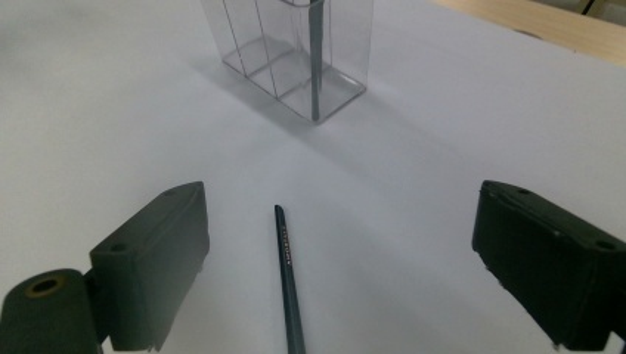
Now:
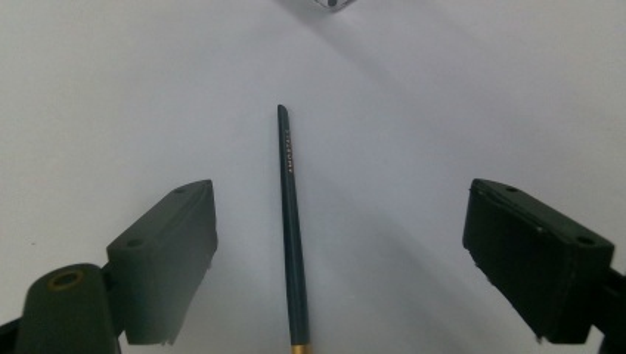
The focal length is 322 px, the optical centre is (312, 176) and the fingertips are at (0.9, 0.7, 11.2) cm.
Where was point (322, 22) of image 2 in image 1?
[308, 133]
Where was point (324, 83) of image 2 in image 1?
[312, 183]
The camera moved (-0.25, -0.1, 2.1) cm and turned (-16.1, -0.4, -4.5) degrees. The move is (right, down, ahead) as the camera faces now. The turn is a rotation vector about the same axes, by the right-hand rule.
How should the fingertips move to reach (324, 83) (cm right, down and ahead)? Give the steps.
In image 1: (312, 183)
Lens distortion: small
With the camera's turn undone = (312, 183) rotated by (16.1, 0.4, 4.5) degrees = (317, 91)
Disparity in y = 91 − 83 = 8 px, too small to triangulate
Estimated depth ≈ 17.1 cm
Right of the camera = (x − centre x) × depth ÷ focal length = (324 − 312) × 17.1 ÷ 322 = 0.6 cm
Down from the camera = (y − centre y) × depth ÷ focal length = (83 − 176) × 17.1 ÷ 322 = -4.9 cm
Offset = (right, down, depth) − fingertips = (0.6, -4.9, 17.1) − (0.9, 0.7, 11.2) = (-0.3, -5.6, 5.9) cm
Would closing now pinch that exact spot? no
